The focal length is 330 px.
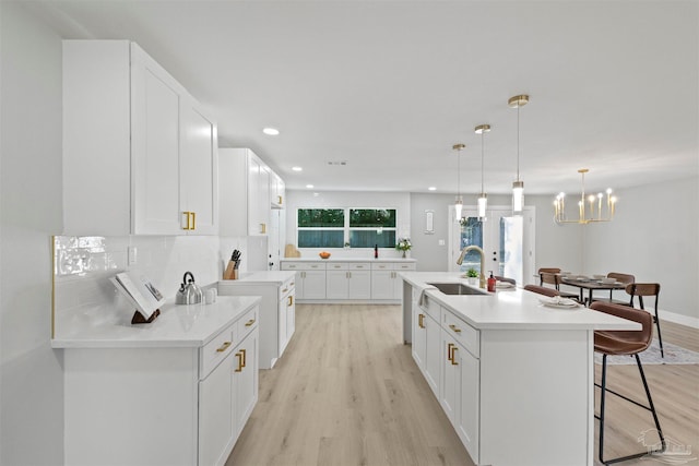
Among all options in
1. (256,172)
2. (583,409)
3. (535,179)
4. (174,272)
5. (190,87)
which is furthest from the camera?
(535,179)

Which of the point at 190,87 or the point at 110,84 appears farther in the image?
the point at 190,87

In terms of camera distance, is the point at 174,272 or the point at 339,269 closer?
the point at 174,272

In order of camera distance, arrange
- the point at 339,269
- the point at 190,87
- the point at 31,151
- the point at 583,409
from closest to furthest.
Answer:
the point at 31,151, the point at 583,409, the point at 190,87, the point at 339,269

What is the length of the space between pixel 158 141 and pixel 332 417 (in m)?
2.21

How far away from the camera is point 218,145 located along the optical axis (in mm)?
3455

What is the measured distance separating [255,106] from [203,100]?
0.36 meters

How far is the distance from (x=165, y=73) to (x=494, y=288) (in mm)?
2831

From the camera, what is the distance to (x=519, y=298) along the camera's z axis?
2.53 m

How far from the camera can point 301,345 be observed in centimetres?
410

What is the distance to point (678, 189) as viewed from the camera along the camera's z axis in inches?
211

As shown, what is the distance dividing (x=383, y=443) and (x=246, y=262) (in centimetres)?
285

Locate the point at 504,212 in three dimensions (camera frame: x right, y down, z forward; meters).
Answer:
(3.60, -0.48, 7.60)

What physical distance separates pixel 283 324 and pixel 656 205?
6.68 m

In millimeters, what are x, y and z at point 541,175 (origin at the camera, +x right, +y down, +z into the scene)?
(2998, -905, 5102)

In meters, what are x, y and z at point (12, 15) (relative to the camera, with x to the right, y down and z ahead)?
(-1.36, -0.88, 1.32)

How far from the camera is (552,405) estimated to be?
5.98 ft

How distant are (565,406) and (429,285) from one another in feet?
5.09

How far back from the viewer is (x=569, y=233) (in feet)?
24.9

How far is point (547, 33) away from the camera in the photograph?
154cm

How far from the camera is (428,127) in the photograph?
293 cm

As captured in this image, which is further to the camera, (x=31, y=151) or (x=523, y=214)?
(x=523, y=214)

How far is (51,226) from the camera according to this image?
148cm
